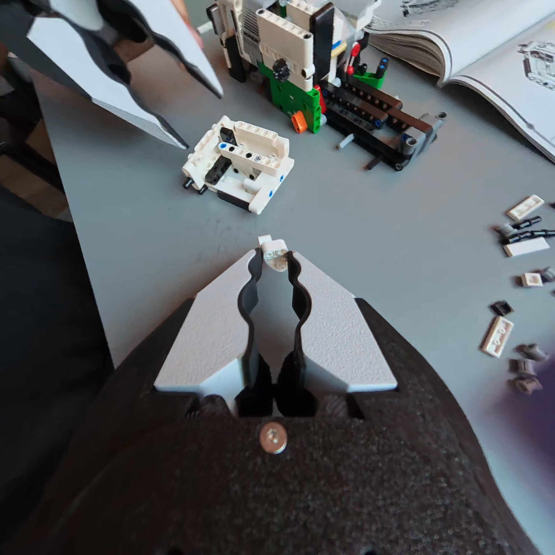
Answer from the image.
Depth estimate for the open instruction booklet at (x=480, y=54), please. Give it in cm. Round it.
~20 centimeters.
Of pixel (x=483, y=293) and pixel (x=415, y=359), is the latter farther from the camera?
Nope.
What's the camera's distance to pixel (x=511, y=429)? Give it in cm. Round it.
~13 centimeters.
